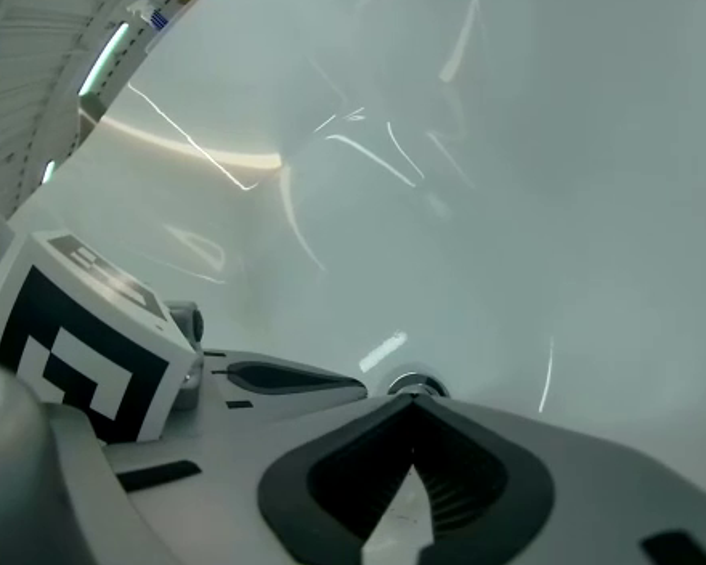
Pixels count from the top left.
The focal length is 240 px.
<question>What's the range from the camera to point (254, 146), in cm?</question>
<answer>Approximately 61.0cm</answer>
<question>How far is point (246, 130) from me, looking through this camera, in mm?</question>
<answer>Approximately 589mm</answer>
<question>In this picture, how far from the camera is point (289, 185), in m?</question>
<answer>Approximately 0.536m</answer>
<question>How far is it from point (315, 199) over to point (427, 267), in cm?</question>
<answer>Approximately 28.5cm</answer>
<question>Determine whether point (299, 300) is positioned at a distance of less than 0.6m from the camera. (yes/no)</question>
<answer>Yes</answer>
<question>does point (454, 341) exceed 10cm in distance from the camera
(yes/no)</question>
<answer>Yes</answer>
